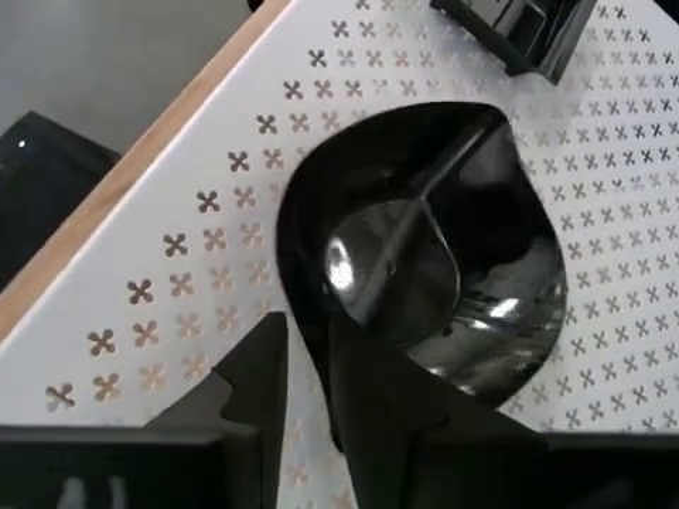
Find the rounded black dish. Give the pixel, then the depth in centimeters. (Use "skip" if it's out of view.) (427, 255), 14.4 cm
